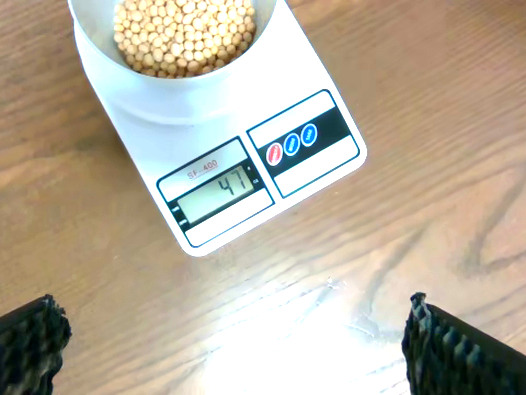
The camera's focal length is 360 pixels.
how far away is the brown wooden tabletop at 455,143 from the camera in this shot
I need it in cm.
28.8 cm.

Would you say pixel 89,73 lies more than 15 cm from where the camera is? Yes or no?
Yes.

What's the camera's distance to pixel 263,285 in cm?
26.5 cm.

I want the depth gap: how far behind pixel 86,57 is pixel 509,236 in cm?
6.9 cm.

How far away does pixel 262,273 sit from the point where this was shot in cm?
26.5 cm.

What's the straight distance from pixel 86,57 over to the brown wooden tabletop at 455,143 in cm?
27.5 cm.

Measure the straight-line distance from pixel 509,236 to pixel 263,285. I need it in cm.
19.4 cm.

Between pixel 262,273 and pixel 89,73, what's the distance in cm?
18.1 cm.

